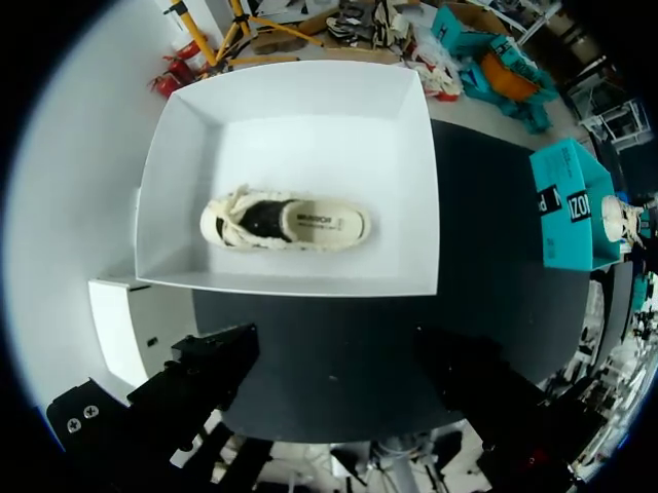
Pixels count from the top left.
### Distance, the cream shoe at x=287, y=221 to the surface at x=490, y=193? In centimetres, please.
39.2 cm

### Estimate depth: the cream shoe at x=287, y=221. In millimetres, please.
266 mm

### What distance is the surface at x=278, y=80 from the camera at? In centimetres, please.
24.0 cm

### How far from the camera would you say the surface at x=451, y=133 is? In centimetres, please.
34.3 cm

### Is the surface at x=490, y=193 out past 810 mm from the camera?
no

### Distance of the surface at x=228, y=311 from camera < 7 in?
no

